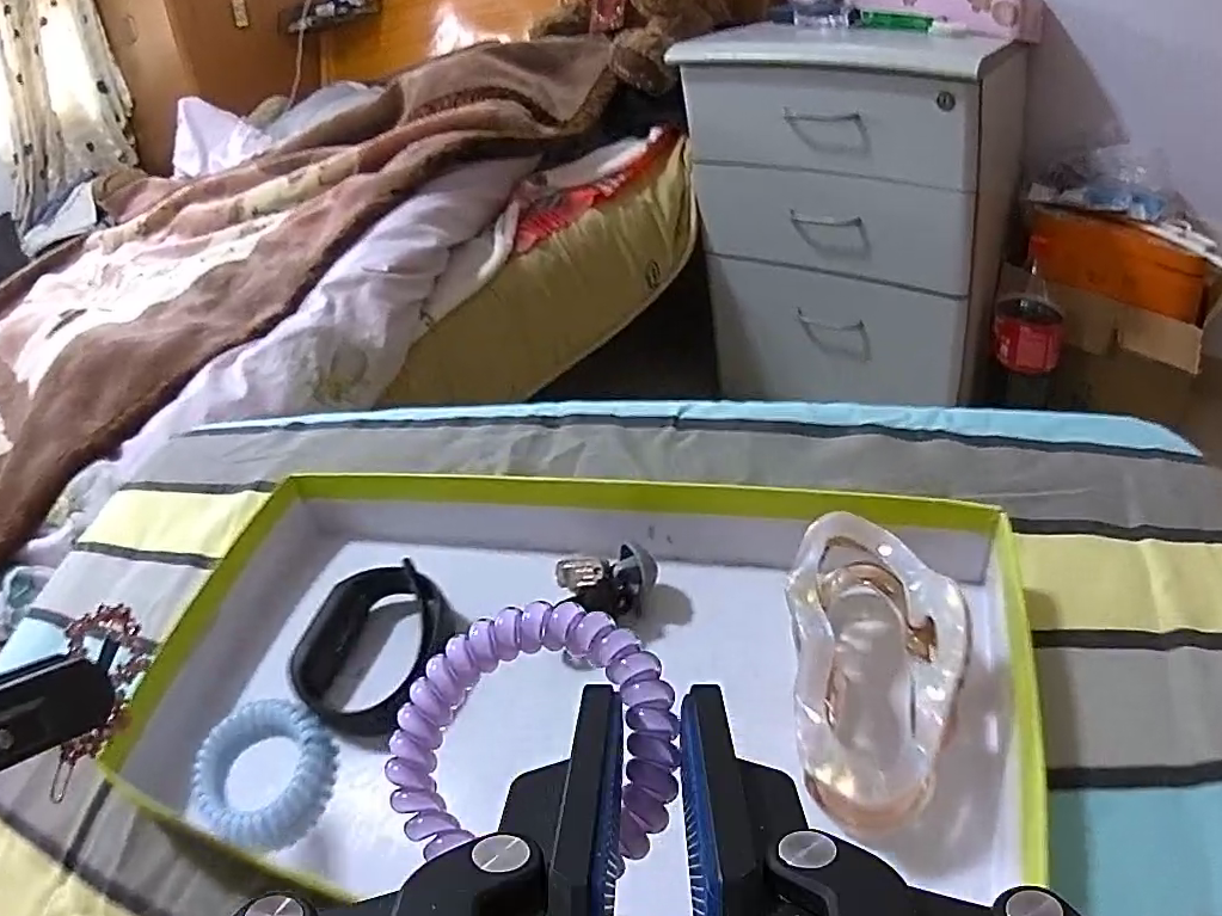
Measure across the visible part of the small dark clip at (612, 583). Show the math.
Physical span ≈ 2.9 cm
Edges: (569, 593), (654, 574)
Span in the image = √((654 − 569)² + (593 − 574)²) = 87 px
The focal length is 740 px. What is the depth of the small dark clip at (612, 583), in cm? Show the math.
Distance from the camera = focal length × physical span ÷ span in the image = 740 × 2.9 ÷ 87 = 24.7 cm
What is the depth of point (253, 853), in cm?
18.2
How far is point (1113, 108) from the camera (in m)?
0.866
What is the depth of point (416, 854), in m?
0.193
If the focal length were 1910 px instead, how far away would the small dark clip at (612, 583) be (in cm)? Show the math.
Distance from the camera = focal length × physical span ÷ span in the image = 1910 × 2.9 ÷ 87 = 63.7 cm
